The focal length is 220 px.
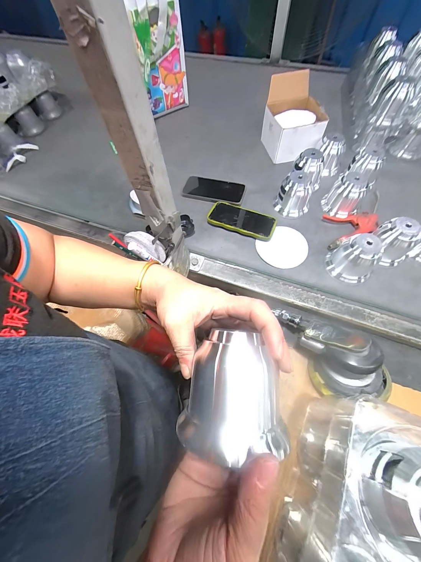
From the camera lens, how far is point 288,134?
591 millimetres

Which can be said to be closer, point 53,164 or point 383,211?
point 383,211

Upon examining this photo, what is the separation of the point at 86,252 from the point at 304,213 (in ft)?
1.684

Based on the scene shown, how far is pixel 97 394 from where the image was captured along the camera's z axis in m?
0.150

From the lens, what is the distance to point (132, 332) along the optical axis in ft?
2.147

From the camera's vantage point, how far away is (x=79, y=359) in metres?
0.153

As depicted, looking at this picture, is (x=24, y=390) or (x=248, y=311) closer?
(x=24, y=390)

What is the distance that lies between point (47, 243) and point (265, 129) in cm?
67.2

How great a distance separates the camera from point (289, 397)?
0.380 meters

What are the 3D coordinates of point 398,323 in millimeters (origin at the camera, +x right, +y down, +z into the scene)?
(364, 83, 419)

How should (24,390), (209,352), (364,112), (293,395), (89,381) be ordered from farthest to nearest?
1. (364,112)
2. (293,395)
3. (209,352)
4. (89,381)
5. (24,390)

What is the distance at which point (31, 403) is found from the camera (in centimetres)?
11.9

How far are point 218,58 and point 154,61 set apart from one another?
61.7cm

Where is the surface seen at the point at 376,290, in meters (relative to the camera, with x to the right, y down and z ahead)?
(0.352, 0.020, 0.461)

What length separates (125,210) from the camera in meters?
0.587

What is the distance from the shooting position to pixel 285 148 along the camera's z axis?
628 millimetres

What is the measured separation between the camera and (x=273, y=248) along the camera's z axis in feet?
1.855

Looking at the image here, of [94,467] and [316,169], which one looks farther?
[316,169]

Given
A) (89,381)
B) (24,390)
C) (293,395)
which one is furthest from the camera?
(293,395)

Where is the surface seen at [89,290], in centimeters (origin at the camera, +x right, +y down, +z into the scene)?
(-14.4, 1.1, 25.9)

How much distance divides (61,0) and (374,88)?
0.828m

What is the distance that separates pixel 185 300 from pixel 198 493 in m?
0.148

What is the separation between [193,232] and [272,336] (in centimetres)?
42.3
